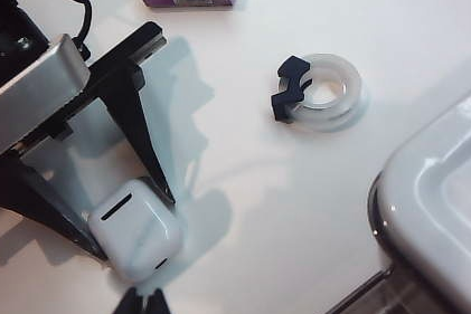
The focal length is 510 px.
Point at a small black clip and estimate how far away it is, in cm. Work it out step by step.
Location: (293, 68)
Edge pixels: (274, 116), (303, 60)
Span in the image = √((303 − 274)² + (116 − 60)²) = 63 px
Real span ≈ 4.0 cm
Depth = focal length × real span / span in the image = 510 × 4.0 / 63 = 32.4 cm
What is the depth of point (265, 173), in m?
0.305
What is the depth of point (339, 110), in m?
0.302
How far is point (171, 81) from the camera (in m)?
0.367
